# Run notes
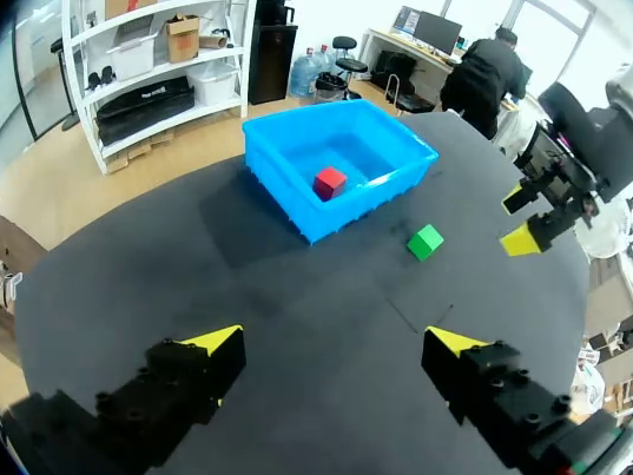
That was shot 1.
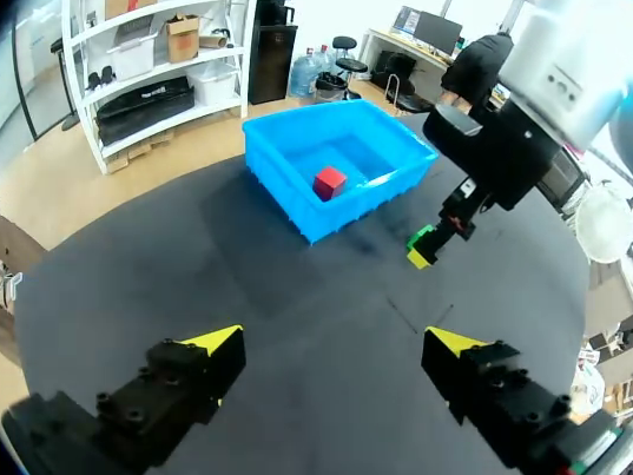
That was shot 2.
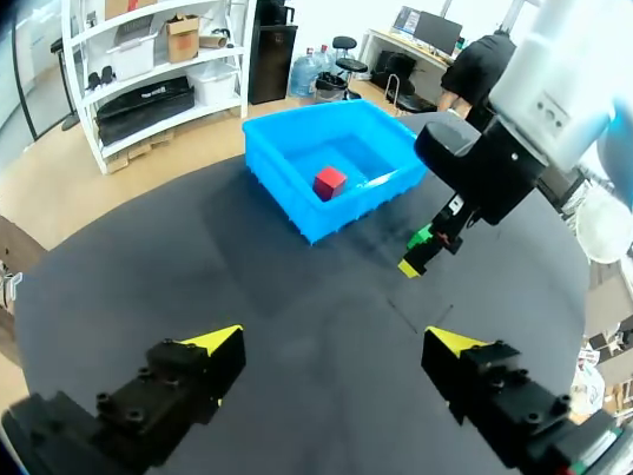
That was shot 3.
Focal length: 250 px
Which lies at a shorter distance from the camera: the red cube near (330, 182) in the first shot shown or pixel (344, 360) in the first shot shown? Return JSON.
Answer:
{"answer": "pixel (344, 360) in the first shot shown"}
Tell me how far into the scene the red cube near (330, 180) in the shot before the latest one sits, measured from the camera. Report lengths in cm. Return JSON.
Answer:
{"answer_cm": 29.5}
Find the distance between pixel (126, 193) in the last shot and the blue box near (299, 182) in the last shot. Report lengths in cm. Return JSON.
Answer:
{"answer_cm": 140.4}
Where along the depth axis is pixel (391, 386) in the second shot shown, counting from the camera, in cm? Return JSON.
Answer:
{"answer_cm": 20.2}
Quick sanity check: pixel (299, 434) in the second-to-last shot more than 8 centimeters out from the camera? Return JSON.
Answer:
{"answer": true}
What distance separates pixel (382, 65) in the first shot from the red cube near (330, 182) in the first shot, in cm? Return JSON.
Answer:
{"answer_cm": 279.6}
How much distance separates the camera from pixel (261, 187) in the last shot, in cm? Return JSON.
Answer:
{"answer_cm": 31.8}
